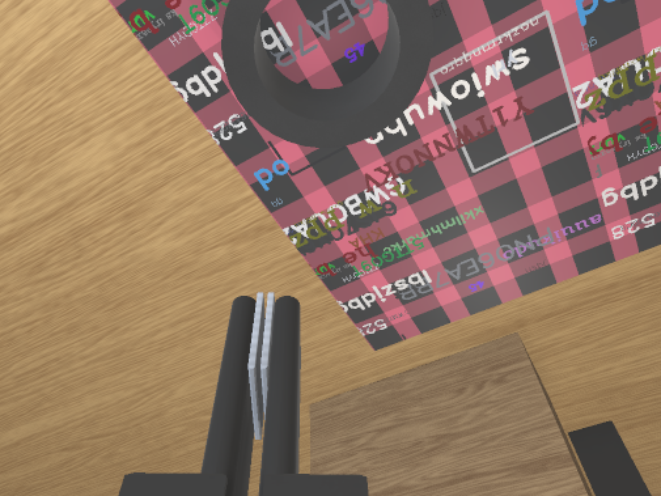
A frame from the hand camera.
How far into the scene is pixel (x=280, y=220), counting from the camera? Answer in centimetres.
39.6 cm

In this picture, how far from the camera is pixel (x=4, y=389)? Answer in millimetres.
1929 mm

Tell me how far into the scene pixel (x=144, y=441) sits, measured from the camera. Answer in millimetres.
2173 mm

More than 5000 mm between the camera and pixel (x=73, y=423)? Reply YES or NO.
NO

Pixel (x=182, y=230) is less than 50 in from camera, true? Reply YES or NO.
NO

